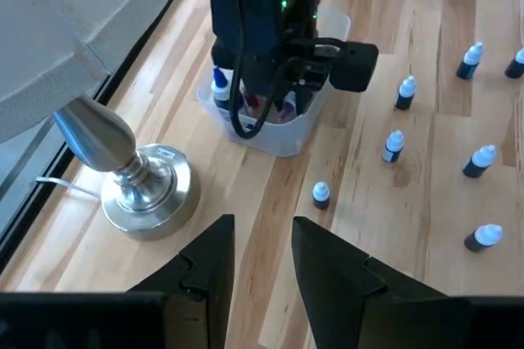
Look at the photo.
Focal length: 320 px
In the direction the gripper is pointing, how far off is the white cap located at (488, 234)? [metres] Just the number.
0.159
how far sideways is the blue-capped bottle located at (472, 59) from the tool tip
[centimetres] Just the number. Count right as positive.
+28.4
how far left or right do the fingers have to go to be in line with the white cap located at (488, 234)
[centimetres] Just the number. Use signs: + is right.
+22.2
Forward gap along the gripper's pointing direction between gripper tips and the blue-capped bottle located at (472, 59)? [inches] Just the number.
12.9
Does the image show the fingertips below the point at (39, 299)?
no
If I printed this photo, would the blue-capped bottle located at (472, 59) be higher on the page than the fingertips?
yes
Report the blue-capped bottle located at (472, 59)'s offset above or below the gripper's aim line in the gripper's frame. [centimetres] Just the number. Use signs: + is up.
+6.2
